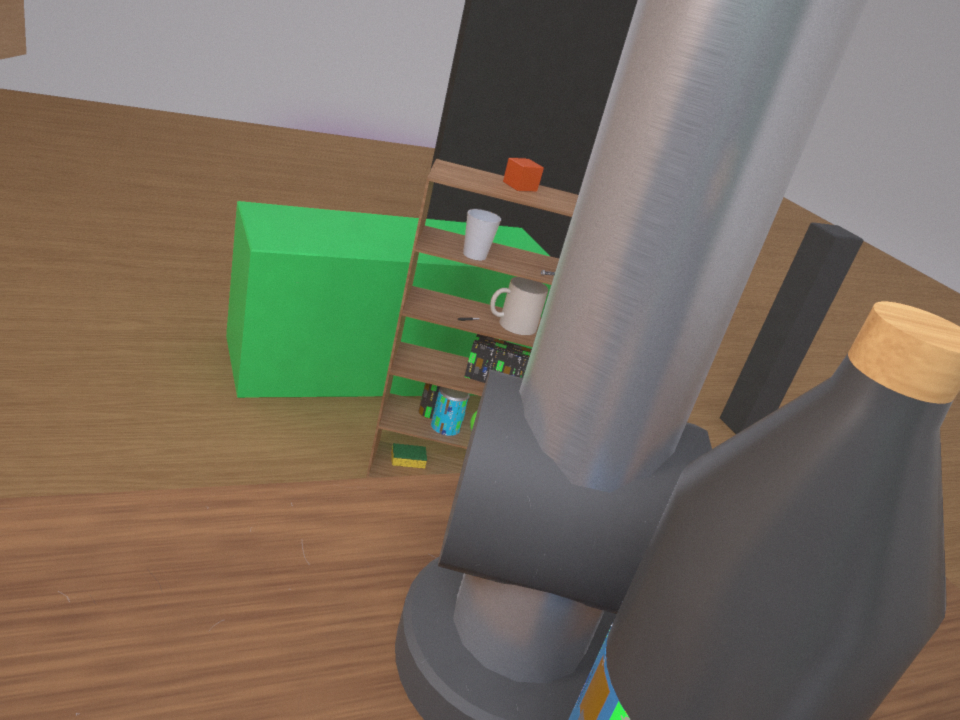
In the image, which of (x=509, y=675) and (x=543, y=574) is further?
(x=509, y=675)

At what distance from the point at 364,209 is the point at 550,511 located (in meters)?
3.319

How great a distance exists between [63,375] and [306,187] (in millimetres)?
1880

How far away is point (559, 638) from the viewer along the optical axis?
398mm

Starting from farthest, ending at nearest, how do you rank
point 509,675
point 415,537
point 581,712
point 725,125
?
point 415,537
point 509,675
point 581,712
point 725,125

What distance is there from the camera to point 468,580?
42.1cm

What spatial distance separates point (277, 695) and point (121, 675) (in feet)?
0.268

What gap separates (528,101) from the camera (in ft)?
9.999

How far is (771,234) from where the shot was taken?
4889 millimetres

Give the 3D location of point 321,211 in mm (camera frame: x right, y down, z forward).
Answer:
(-451, -423, 2157)

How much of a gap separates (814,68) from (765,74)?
0.020m

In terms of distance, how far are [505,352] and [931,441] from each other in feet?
5.026

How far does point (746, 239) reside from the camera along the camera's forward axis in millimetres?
301

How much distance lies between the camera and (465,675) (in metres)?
0.408

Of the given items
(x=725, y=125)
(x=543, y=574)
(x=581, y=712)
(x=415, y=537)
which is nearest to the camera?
(x=725, y=125)

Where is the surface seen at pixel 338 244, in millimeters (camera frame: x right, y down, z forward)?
(-370, -302, 1980)

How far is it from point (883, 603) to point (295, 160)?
400.8 centimetres

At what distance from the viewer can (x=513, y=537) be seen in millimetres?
352

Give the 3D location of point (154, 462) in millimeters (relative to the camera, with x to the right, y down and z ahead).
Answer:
(-751, 237, 1748)

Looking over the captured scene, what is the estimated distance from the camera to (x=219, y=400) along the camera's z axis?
200.9 cm

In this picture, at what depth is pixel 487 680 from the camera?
1.342 ft

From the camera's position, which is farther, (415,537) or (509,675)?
(415,537)
